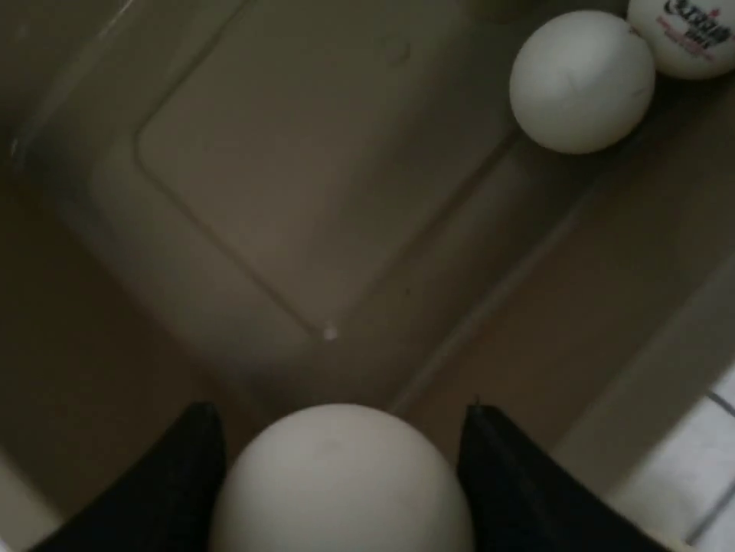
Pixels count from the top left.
### Give the 3D distance separating the held ball near column 340, row 484 and the point at column 671, row 60.
Options: 0.172m | 0.099m
0.172m

### Give the 3D distance separating the point at column 700, row 63 and the point at column 422, row 130.
Options: 0.084m | 0.058m
0.084m

### Give the 3D distance separating the point at column 416, row 479 and the point at column 71, row 77.
Options: 0.141m | 0.210m
0.210m

